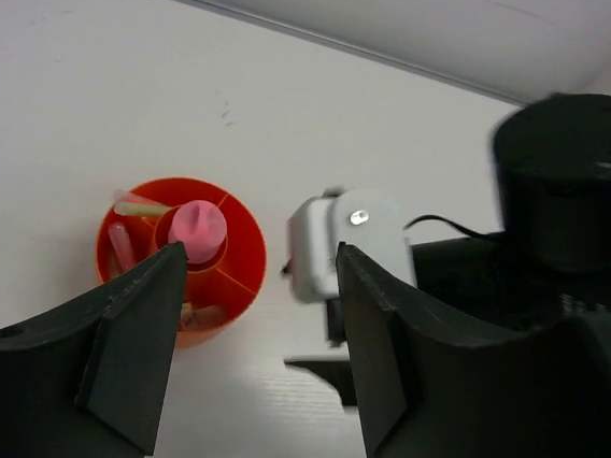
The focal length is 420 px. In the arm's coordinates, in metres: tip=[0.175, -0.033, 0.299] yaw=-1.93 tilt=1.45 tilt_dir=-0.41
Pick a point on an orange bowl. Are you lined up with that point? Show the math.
Orange bowl: at (228, 281)
Spot straight below the gripper: (151, 387)
Offset right in the picture: about 0.043 m
Offset up in the picture: about 0.076 m
Picture right, in the arm's axes = (cos(yaw), sin(yaw)) = (cos(-1.93), sin(-1.93)) = (-0.352, -0.936)
Picture up, in the arm's axes = (-sin(yaw), cos(yaw)) = (0.936, -0.352)
Move = offset right * picture right + offset up * picture up = 0.043 * (-0.352, -0.936) + 0.076 * (0.936, -0.352) = (0.056, -0.067) m
Goal = tip + move = (0.175, -0.033) + (0.056, -0.067) = (0.231, -0.100) m
Distance to move = sqrt(0.056^2 + (-0.067)^2) = 0.087 m
Lined up (within 0.02 m)? 0.087 >= 0.02, so no
